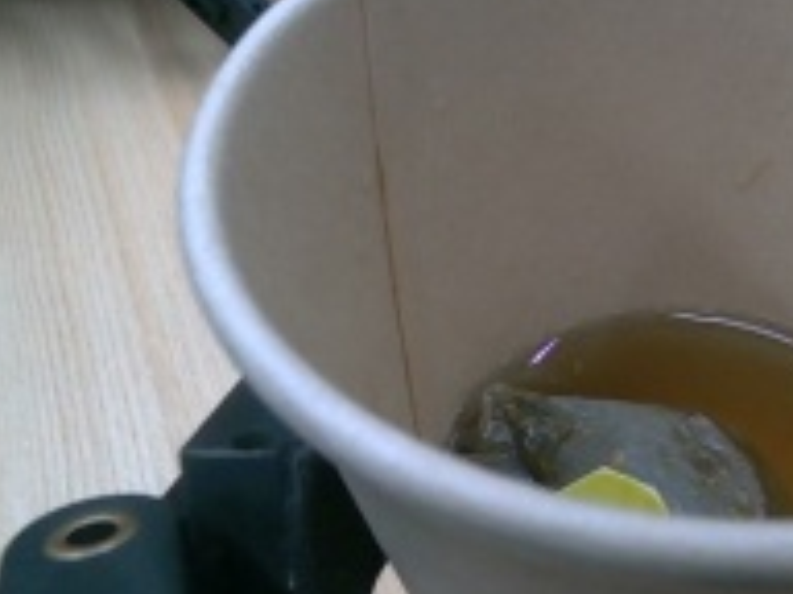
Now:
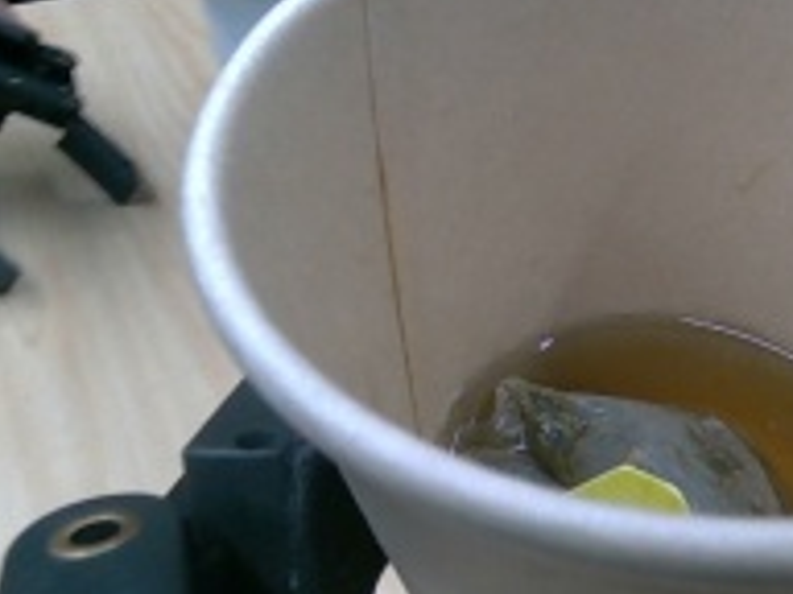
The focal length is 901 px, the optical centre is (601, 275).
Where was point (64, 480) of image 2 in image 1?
hidden
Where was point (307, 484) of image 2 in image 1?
on the gripper
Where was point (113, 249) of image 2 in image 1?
hidden
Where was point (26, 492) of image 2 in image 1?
hidden
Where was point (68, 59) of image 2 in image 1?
out of view
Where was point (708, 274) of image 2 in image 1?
moved
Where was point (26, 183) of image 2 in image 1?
out of view
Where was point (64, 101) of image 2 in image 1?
out of view
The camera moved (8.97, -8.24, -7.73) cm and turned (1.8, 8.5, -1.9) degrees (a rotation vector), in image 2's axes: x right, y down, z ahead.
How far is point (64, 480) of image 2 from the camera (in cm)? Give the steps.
Same point in image 1: hidden, so can't triangulate
Depth ≈ 31.3 cm
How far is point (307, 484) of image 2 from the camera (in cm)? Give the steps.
Same point in image 1: it moves with the camera, so can't triangulate
Depth ≈ 7.0 cm
